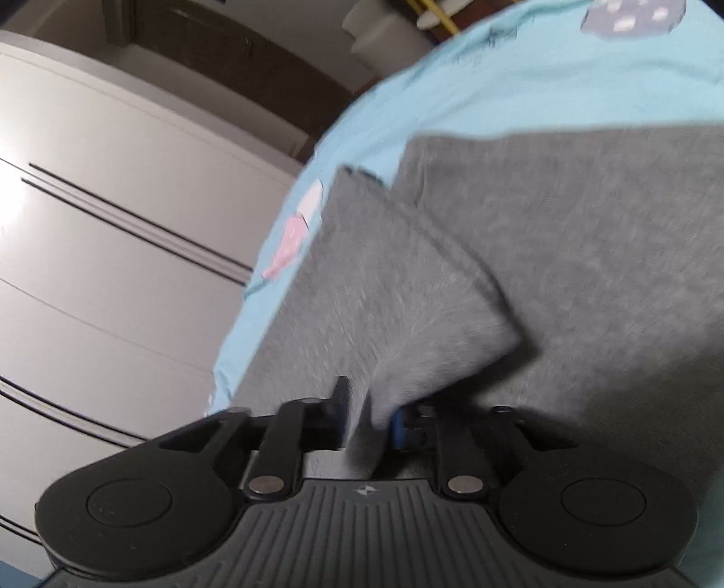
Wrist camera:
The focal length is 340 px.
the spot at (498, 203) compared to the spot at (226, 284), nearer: the spot at (498, 203)
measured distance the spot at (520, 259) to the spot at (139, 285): 137cm
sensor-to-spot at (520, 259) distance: 13cm
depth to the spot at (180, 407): 125cm
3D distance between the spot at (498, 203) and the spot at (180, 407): 147cm
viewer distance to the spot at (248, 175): 126cm
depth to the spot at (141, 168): 103cm
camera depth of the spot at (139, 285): 111cm
